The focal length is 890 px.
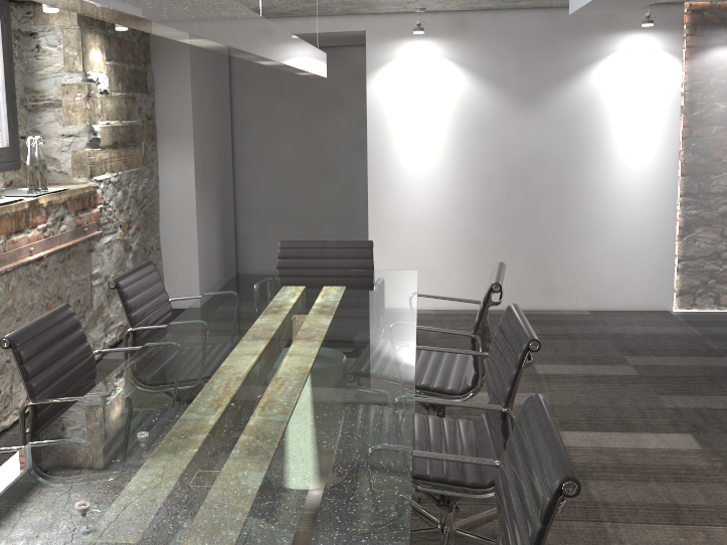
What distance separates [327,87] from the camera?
25.4 feet

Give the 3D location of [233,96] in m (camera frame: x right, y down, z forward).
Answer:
(-1.15, -1.56, 7.81)

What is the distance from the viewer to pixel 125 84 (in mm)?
5843

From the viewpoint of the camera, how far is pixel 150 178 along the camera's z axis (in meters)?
6.38

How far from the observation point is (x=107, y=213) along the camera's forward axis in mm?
5501

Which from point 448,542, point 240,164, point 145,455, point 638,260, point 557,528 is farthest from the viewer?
point 240,164

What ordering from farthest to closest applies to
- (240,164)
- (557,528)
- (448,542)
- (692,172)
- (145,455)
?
(240,164), (692,172), (557,528), (448,542), (145,455)

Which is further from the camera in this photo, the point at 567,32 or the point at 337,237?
the point at 337,237

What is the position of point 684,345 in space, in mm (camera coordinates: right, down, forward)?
(1964, 444, 5606)

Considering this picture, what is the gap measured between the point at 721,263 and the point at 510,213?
1529 millimetres

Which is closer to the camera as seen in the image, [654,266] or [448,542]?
[448,542]

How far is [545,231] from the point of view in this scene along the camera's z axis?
21.3 ft

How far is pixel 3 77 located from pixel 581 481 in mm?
3690

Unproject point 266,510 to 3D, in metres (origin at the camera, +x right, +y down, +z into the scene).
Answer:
(-0.19, 0.46, 1.74)

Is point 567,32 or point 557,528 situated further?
point 567,32

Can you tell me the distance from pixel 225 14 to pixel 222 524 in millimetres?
1113

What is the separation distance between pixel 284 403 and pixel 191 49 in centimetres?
469

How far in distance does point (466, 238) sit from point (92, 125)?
277 cm

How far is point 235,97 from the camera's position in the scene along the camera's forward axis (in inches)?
308

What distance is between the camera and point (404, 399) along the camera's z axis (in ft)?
7.85

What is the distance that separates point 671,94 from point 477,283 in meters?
1.88

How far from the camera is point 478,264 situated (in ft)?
21.5

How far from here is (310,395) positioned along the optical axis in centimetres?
243
